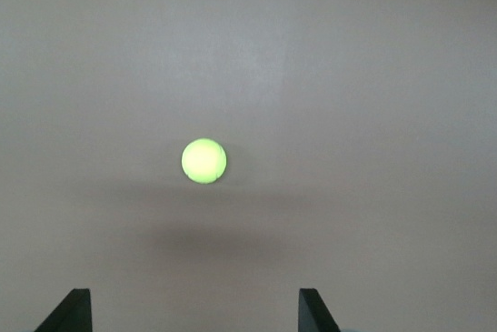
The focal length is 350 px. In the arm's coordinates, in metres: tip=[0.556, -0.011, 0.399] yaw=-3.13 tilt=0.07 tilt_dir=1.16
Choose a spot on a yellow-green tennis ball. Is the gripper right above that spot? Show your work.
Yellow-green tennis ball: pixel (203, 159)
Going straight down, the gripper lands at: (218, 167)
Gap right in the picture ≈ -0.020 m
Gap up in the picture ≈ 0.013 m
Picture right, in the arm's axes = (cos(yaw), sin(yaw)) = (cos(-3.13), sin(-3.13)) = (-1.000, -0.012)
Picture up, in the arm's axes = (-sin(yaw), cos(yaw)) = (0.012, -1.000)
Move = gap right * picture right + gap up * picture up = -0.020 * (-1.000, -0.012) + 0.013 * (0.012, -1.000) = (0.020, -0.013) m
Goal = tip + move = (0.556, -0.011) + (0.020, -0.013) = (0.576, -0.024) m
Length of the move = sqrt(0.020^2 + (-0.013)^2) = 0.024 m
Lined up (within 0.02 m)? 0.024 >= 0.02, so no
